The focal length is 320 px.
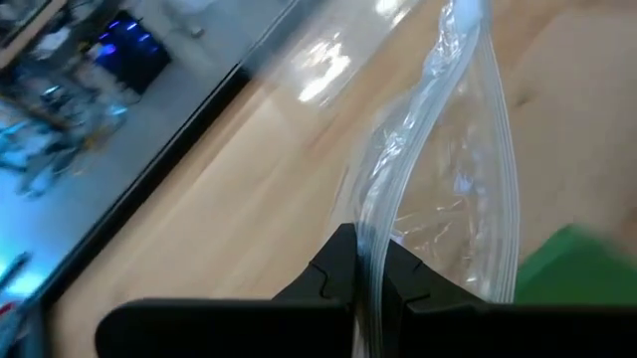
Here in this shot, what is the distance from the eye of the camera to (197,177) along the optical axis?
0.36m

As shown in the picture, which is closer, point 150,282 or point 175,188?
point 150,282

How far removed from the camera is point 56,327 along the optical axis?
35.7cm

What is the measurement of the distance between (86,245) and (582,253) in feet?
1.56

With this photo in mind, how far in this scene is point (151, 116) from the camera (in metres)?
2.47

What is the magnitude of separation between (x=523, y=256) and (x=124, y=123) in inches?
120.49

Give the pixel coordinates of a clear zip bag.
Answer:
[448, 149]

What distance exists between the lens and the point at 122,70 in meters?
2.65

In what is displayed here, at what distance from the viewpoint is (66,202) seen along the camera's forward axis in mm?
2453

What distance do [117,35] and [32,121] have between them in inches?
42.53

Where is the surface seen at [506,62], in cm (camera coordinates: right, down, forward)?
(14.0, -9.0, 24.1)

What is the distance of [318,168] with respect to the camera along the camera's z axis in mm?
282

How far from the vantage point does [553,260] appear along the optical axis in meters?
0.17

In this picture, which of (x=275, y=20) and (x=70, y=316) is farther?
(x=275, y=20)

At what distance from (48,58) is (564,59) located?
3.38 m

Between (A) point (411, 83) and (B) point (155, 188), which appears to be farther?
(B) point (155, 188)

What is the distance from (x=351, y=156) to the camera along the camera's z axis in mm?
271

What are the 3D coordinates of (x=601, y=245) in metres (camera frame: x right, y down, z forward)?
(0.144, 0.033, 0.164)
